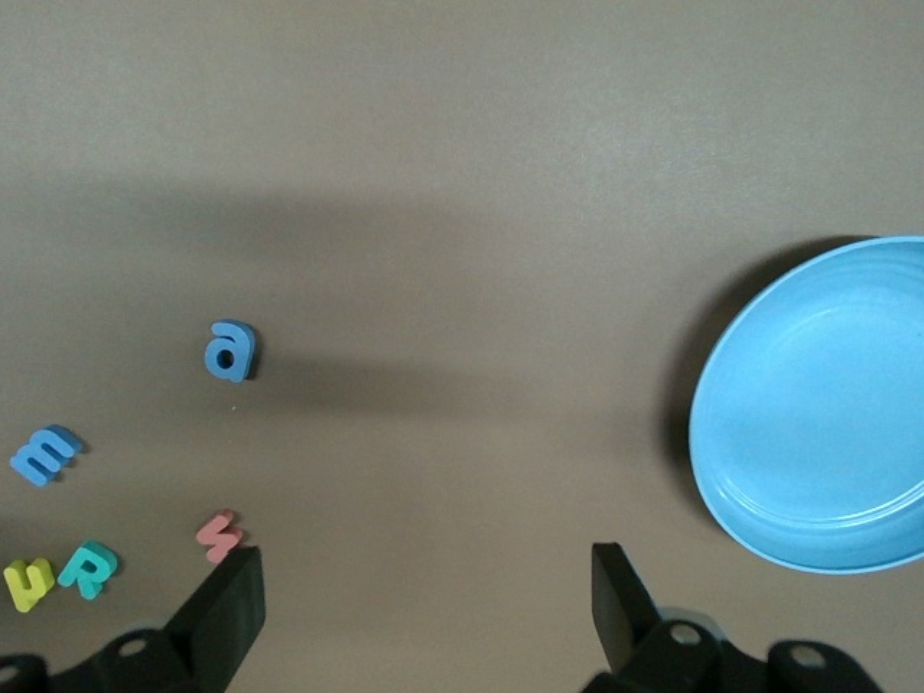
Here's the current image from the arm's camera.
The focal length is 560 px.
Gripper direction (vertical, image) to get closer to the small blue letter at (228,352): up.
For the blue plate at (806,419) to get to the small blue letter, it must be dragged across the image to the left.
